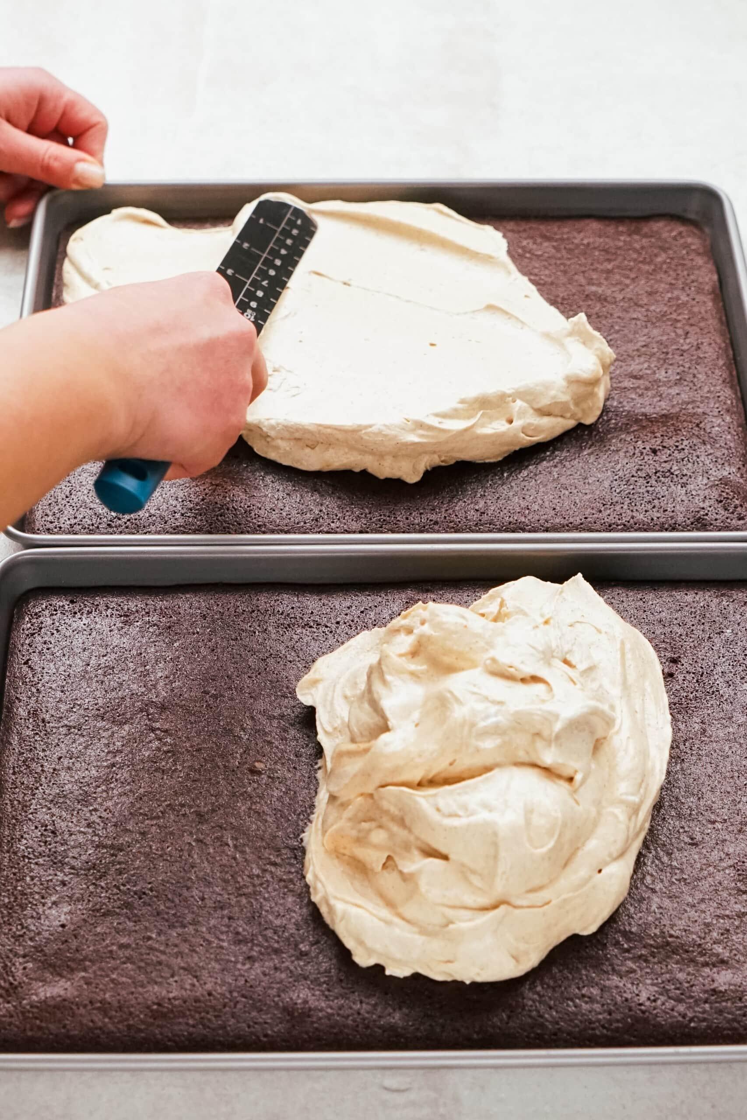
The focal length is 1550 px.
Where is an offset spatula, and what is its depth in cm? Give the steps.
Location: (250, 297)
Edge pixels: (113, 512), (297, 207)
Span in pixels = √((297 − 113)² + (512 − 207)²) = 356 px
Real span ≈ 17.5 cm
Distance = focal length × real span ÷ span in pixels = 1550 × 17.5 ÷ 356 = 76.2 cm
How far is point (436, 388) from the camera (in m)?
0.735
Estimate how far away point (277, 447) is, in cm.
72.5
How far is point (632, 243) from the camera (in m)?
0.820
